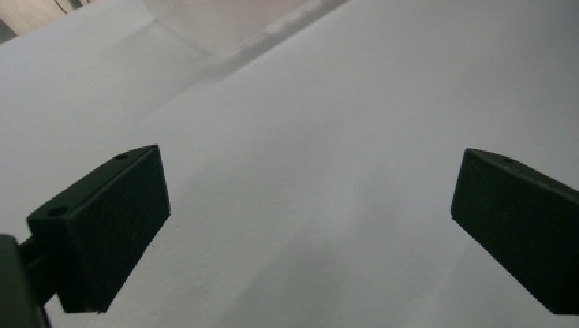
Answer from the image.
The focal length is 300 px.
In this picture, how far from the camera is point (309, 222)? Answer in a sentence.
Point (309, 222) appears at a camera distance of 6.1 inches.

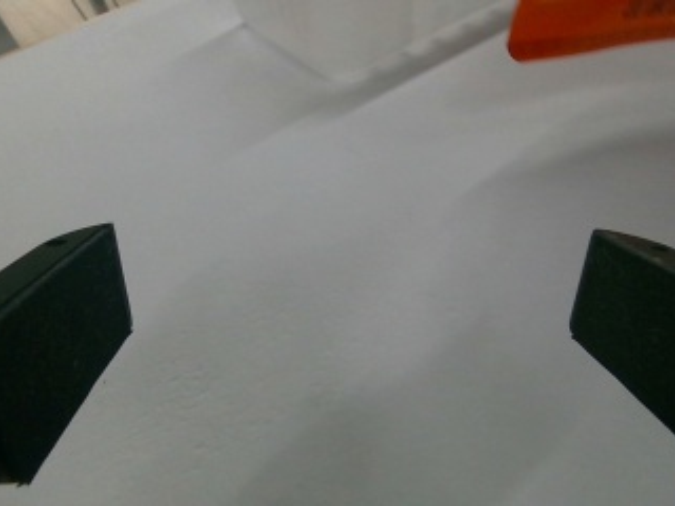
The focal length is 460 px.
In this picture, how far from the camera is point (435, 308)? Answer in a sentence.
Point (435, 308) appears at a camera distance of 6.7 inches.

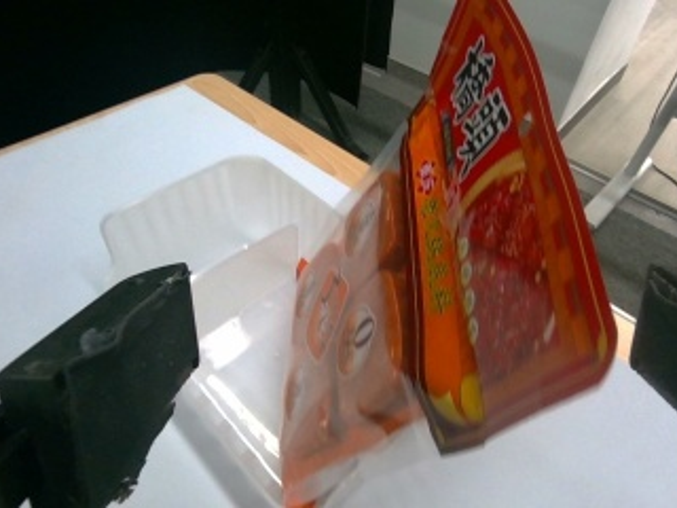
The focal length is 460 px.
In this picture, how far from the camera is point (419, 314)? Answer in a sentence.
Point (419, 314) appears at a camera distance of 7.2 inches.

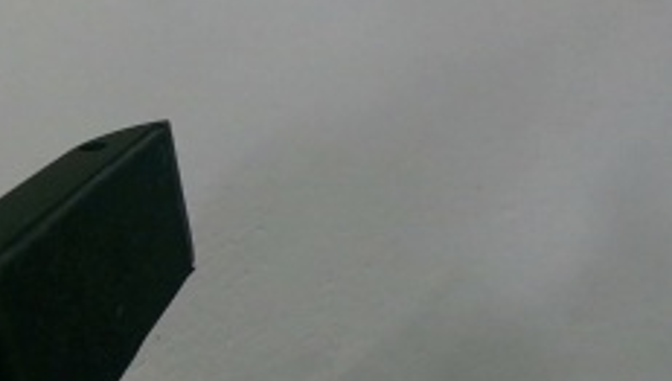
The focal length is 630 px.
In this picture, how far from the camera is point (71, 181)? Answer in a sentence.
Point (71, 181) appears at a camera distance of 3.1 inches.

